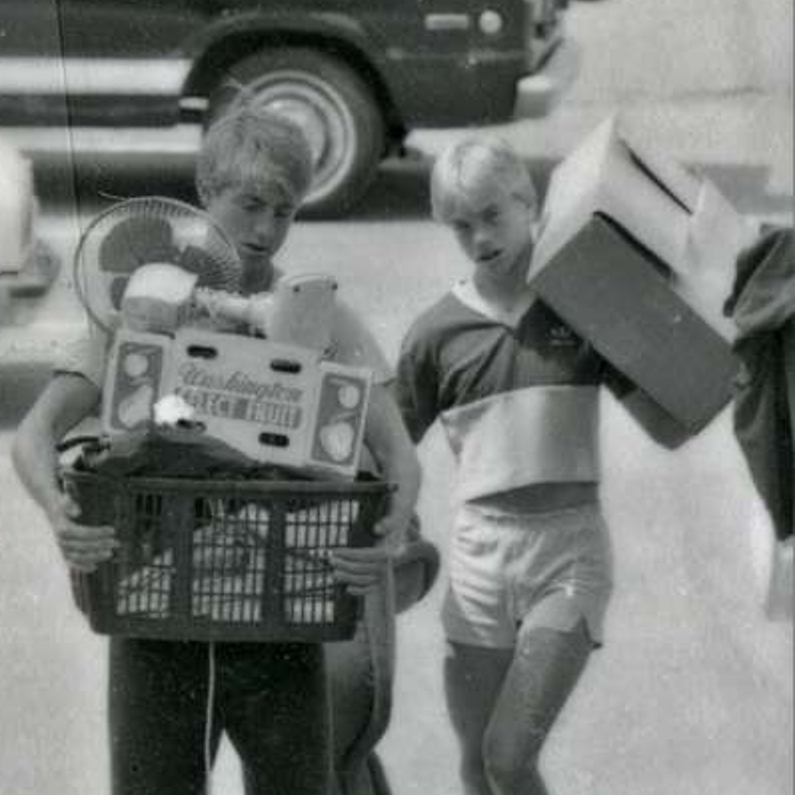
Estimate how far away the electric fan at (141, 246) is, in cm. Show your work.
Endpoints: (75, 291), (232, 246)
Physical size: about 23.8 cm
Size in the image = sqrt((232 - 75)^2 + (291 - 246)^2) = 163 px
Focal length: about 5160 px
Depth = focal length * physical size / size in the image = 5160 * 23.8 / 163 = 753.4 cm
